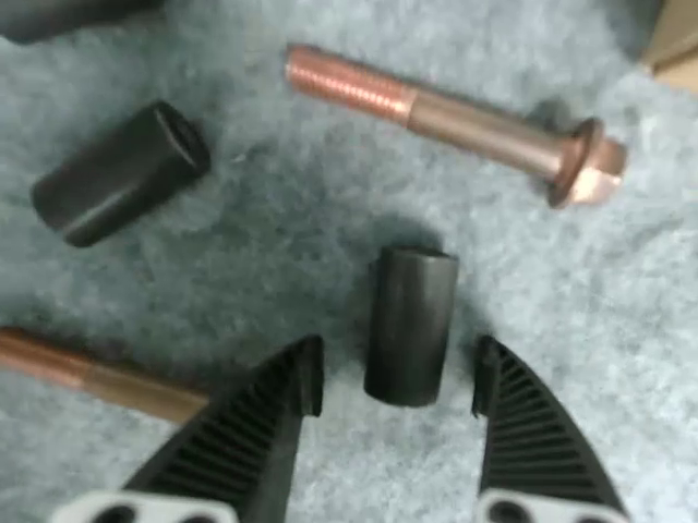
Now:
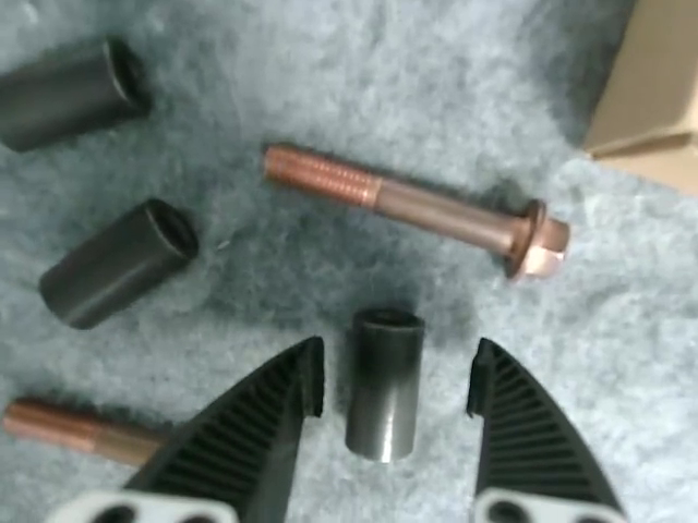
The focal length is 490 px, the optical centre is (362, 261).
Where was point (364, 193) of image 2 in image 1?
[397, 105]
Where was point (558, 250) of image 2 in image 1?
[615, 172]
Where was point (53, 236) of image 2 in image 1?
[48, 146]
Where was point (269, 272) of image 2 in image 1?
[287, 194]
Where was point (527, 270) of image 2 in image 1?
[576, 196]
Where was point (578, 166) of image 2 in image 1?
[635, 83]
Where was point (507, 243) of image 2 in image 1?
[555, 166]
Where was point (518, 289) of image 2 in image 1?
[560, 221]
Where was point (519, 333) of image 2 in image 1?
[558, 268]
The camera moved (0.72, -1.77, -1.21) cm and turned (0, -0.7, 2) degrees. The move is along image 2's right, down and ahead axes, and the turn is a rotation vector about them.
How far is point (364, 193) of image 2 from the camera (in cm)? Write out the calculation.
In image 1: (397, 105)
Lens distortion: small
Without the rotation = (397, 105) rotated by (0, 0.7, -2) degrees = (398, 104)
Disparity in y = 104 - 193 = -89 px
Pixels from centre = 104 - 261 = -157 px
Depth = (focal length * move down - pixels from centre * move ahead) / disparity = (490 * (-1.77) - (-157) * (-1.21)) / (-89) = (-867.3 - 189.97) / (-89) = -1057.27 / (-89) = 11.9 cm
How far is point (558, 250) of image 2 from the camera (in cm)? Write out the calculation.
In image 1: (615, 172)
Lens distortion: small
Without the rotation = (615, 172) rotated by (0, 0.7, -2) degrees = (619, 162)
Disparity in y = 162 - 250 = -88 px
Pixels from centre = 162 - 261 = -99 px
Depth = (focal length * move down - pixels from centre * move ahead) / disparity = (490 * (-1.77) - (-99) * (-1.21)) / (-88) = (-867.3 - 119.79) / (-88) = -987.09 / (-88) = 11.2 cm
